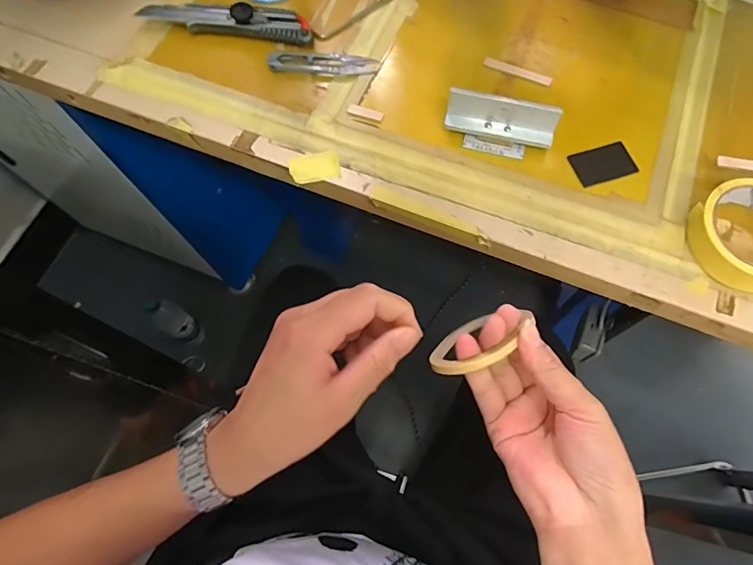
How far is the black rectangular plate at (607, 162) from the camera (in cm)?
39.5
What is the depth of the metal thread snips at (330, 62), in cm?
43.2
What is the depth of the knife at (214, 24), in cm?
44.1
